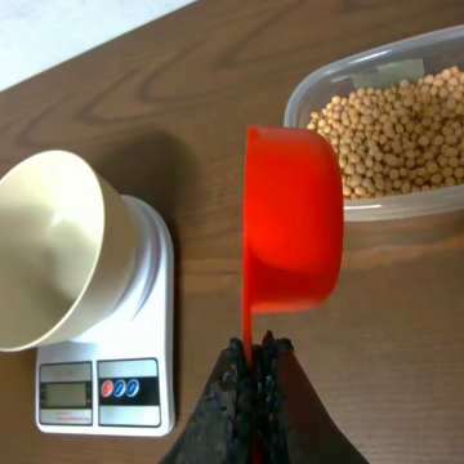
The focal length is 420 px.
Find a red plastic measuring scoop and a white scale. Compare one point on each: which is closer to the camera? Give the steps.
Red plastic measuring scoop: at (294, 221), depth ≈ 9.2 cm
White scale: at (102, 371), depth ≈ 37.1 cm
Comparison: 9.2 < 37.1
Answer: red plastic measuring scoop
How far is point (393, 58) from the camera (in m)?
0.284
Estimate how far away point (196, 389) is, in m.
0.349
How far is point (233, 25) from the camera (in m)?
0.455
